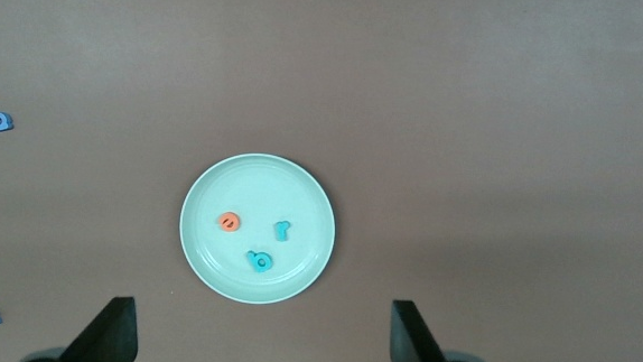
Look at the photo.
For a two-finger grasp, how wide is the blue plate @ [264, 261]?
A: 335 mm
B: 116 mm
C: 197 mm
C: 197 mm

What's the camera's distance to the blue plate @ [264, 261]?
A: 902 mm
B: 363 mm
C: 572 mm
C: 572 mm

